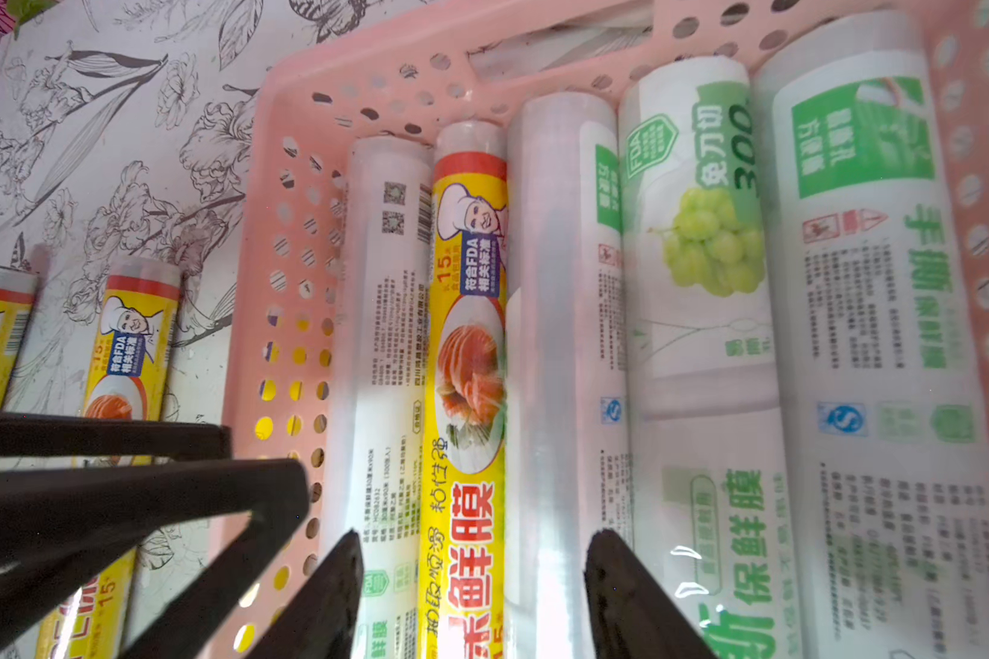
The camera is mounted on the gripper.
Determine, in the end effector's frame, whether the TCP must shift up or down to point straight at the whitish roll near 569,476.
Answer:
Down.
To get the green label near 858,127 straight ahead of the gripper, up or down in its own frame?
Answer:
Up.
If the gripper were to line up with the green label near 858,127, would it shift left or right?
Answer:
Right.
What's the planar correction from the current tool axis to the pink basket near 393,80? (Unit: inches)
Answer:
1.5 inches left, 3.8 inches up.
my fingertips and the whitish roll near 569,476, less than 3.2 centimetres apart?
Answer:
No.
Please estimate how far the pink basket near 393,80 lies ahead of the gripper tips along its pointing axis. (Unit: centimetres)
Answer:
13.5 centimetres.
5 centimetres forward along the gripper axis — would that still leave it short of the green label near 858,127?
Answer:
Yes.
